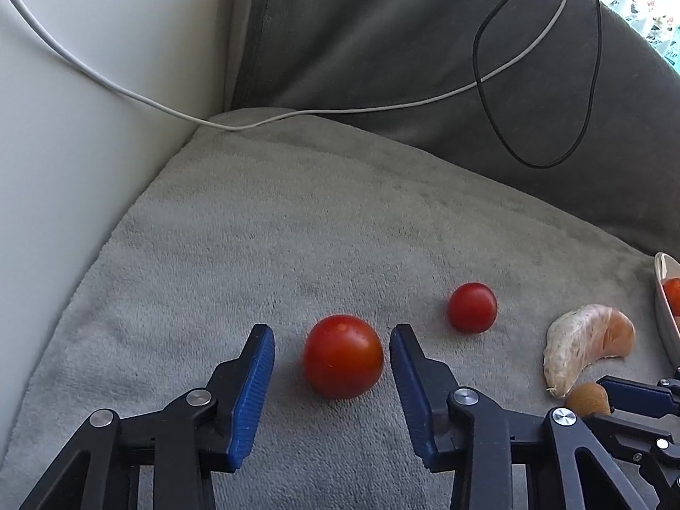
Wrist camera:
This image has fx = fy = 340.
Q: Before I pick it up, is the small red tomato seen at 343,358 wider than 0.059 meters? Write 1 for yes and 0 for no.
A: 0
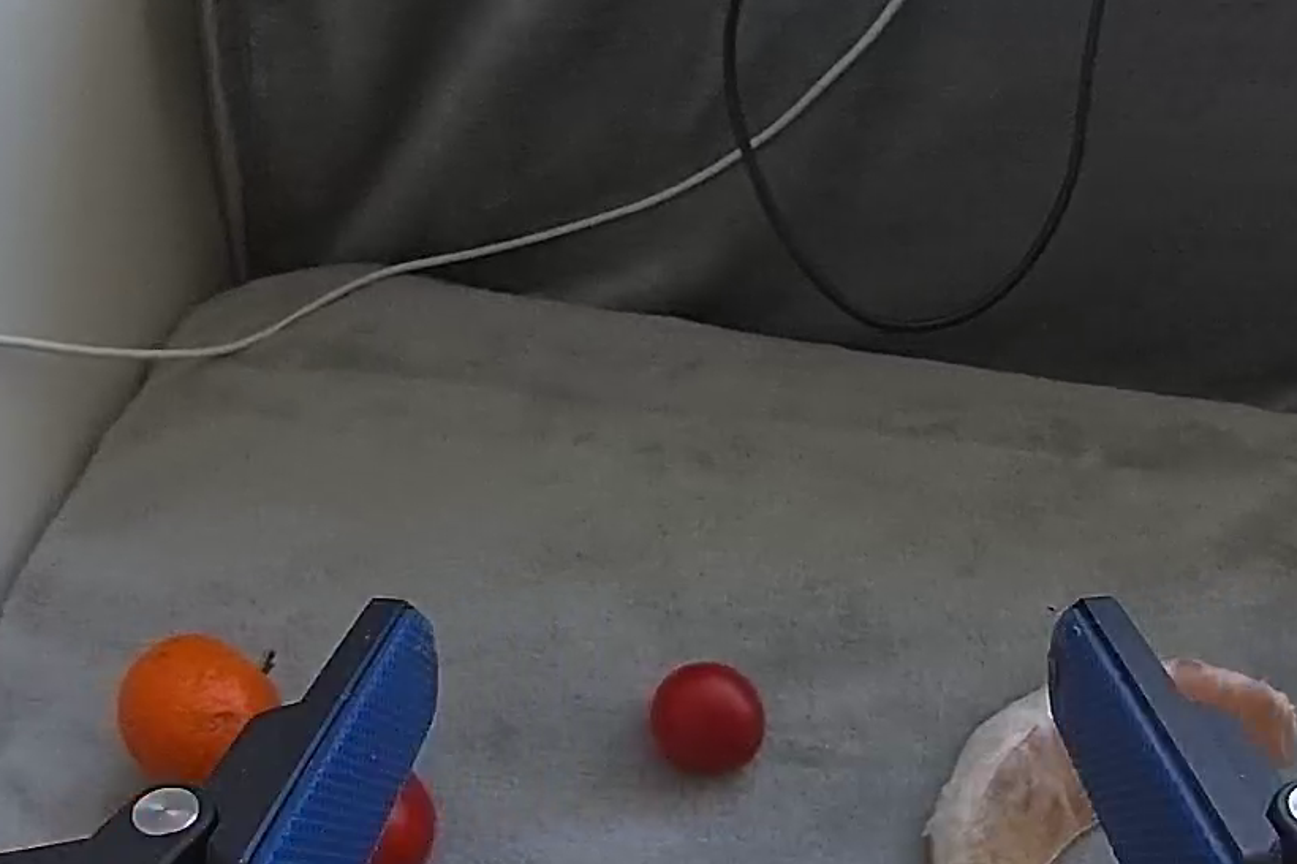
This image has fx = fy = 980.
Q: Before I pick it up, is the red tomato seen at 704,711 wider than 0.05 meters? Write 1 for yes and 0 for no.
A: 0
